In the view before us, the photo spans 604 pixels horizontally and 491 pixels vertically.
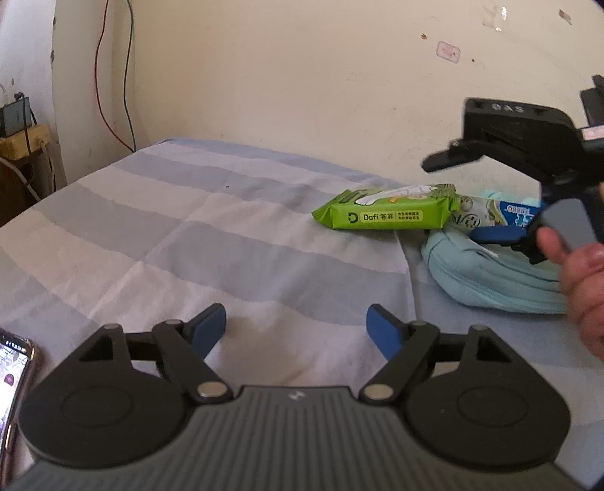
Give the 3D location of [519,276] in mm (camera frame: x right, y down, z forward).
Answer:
(188, 27, 180)

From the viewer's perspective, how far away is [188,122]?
42.6 cm

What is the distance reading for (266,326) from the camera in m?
0.158

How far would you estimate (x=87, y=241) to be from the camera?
19.2 centimetres

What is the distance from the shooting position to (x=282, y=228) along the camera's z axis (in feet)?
0.792

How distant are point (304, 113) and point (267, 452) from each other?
0.409 m

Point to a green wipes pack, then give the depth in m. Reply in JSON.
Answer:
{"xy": [389, 211], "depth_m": 0.218}

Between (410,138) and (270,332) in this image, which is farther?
(410,138)

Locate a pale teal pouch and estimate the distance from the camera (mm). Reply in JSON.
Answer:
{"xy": [490, 275], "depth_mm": 176}

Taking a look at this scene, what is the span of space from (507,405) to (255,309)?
144mm

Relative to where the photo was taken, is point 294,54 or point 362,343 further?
point 294,54

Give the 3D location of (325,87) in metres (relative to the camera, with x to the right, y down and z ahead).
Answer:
(0.043, -0.220, 0.351)

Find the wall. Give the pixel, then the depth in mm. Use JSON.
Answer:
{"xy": [302, 76], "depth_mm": 348}

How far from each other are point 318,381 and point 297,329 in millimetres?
36

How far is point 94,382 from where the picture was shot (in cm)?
5.3

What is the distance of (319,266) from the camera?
0.208 metres

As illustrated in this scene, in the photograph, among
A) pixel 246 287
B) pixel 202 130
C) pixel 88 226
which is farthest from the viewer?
pixel 202 130

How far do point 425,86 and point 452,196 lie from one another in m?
0.198

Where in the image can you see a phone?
(11, 370)

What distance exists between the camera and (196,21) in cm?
31.8

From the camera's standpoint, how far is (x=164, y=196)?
260 mm

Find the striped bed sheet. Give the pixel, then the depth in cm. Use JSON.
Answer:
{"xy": [188, 241], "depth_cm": 21.0}

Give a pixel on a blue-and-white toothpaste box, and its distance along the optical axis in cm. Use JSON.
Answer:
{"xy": [502, 216], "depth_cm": 23.5}
